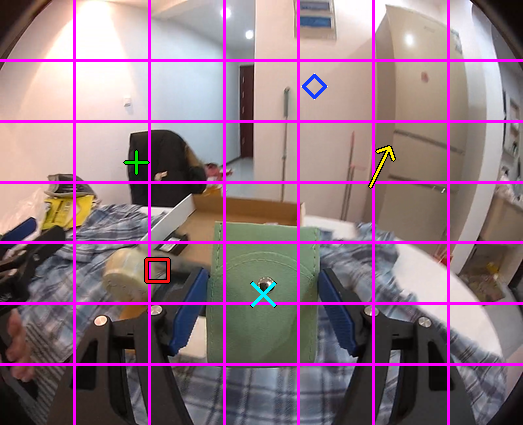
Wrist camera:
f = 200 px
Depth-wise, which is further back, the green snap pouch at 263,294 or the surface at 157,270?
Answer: the surface at 157,270
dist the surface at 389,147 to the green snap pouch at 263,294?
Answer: about 114.7 centimetres
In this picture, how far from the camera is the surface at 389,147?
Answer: about 89.6 centimetres
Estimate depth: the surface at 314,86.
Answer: about 121.6 centimetres
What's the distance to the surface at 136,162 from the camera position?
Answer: about 124.6 centimetres
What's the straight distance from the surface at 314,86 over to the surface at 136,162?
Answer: about 144.1 centimetres
